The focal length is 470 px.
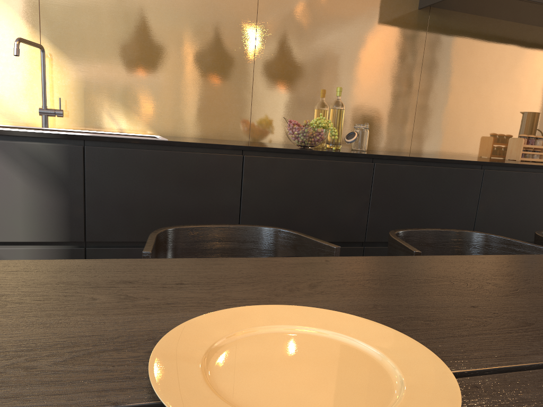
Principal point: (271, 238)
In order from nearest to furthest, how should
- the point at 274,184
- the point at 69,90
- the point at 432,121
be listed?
the point at 274,184, the point at 69,90, the point at 432,121

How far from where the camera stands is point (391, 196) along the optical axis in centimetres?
225

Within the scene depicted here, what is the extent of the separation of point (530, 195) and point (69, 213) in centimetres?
227

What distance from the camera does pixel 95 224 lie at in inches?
73.6

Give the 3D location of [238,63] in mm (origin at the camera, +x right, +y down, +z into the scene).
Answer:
(-182, -959, 2569)

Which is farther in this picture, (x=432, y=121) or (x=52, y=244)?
(x=432, y=121)

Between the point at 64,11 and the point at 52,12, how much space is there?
0.06 m

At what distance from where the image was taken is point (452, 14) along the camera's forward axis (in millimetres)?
2881

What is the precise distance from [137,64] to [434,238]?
1739mm

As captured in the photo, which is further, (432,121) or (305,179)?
(432,121)

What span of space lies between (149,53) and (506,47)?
7.45 ft

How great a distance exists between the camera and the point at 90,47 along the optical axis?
92.0 inches

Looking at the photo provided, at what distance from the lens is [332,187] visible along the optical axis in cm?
215

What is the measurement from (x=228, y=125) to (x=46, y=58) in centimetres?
96

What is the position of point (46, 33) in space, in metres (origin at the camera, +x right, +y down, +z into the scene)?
(-1.09, -0.99, 2.27)

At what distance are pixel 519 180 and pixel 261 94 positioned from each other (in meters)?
1.46

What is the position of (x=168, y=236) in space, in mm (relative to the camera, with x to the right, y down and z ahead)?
(-288, -6, 1317)

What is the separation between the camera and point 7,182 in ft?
5.72

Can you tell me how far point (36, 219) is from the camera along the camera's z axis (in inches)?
70.9

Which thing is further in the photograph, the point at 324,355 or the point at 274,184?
the point at 274,184

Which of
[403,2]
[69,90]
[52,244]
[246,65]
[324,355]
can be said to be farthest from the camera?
[403,2]

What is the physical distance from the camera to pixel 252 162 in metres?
2.00

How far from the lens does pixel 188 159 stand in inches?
75.6
